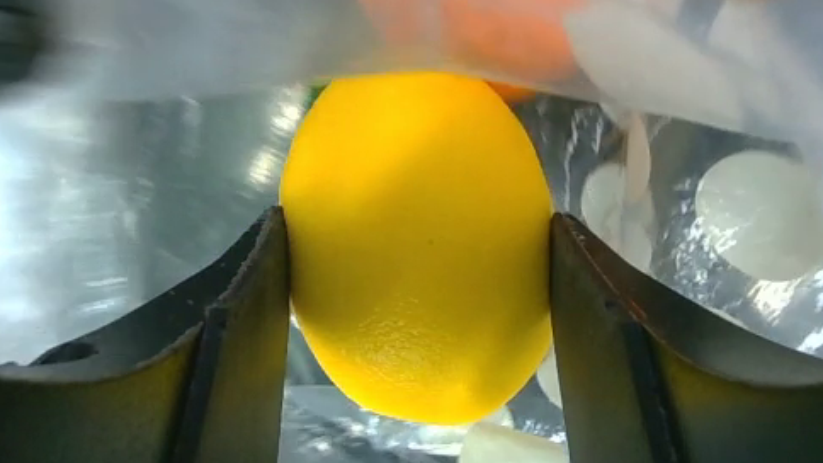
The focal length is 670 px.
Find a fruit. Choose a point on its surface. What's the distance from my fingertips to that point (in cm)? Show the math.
Where the fingertips would meet: at (425, 230), depth: about 14.9 cm
Fruit: at (417, 203), depth: about 13.2 cm
Ahead = object depth - fingertip depth = 13.2 - 14.9 = -1.7 cm
Right of the fingertips: about -0.1 cm
Down from the fingertips: about -0.8 cm
Distance = sqrt(ahead^2 + right^2 + down^2) = sqrt((-1.7)^2 + (-0.1)^2 + (-0.8)^2) = 1.9 cm
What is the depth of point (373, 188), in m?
0.13
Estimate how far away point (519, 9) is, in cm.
22.0
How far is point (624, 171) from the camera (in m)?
0.23
